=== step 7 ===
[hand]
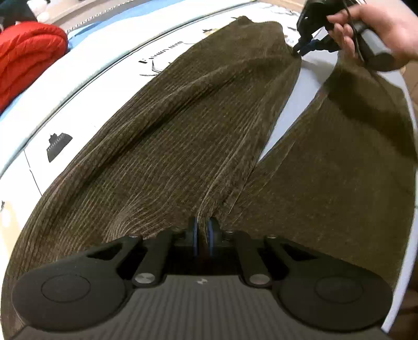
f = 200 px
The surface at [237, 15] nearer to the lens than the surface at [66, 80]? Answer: No.
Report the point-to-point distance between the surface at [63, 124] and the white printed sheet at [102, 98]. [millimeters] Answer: A string stretched from the surface at [63, 124] to the white printed sheet at [102, 98] would measure 87 millimetres.
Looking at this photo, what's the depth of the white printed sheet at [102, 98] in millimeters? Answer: Relative to the camera, the white printed sheet at [102, 98] sits at a depth of 285 millimetres.
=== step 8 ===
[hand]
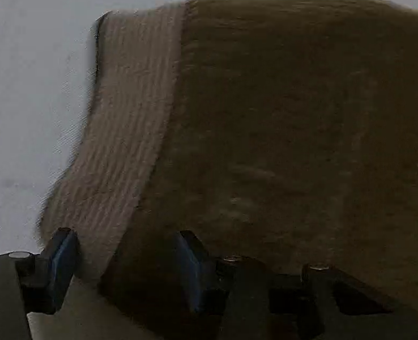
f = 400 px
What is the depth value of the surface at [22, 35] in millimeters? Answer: The camera is separated from the surface at [22, 35] by 227 millimetres.
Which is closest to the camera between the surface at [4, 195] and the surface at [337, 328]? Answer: Comparing how far the surface at [4, 195] and the surface at [337, 328] are from the camera, the nearer is the surface at [337, 328].
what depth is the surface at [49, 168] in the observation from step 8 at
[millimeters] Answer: The scene depth at the surface at [49, 168] in the observation from step 8 is 209 millimetres.
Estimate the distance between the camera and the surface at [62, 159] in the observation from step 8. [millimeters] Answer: Measured from the camera, the surface at [62, 159] in the observation from step 8 is 211 millimetres away.
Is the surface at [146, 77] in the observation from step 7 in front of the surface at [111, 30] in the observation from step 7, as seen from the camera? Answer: Yes.
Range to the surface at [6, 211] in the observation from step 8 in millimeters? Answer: The range from the camera to the surface at [6, 211] in the observation from step 8 is 203 millimetres.
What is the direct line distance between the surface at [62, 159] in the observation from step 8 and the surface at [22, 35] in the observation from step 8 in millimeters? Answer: The surface at [62, 159] in the observation from step 8 and the surface at [22, 35] in the observation from step 8 sit about 92 millimetres from each other.
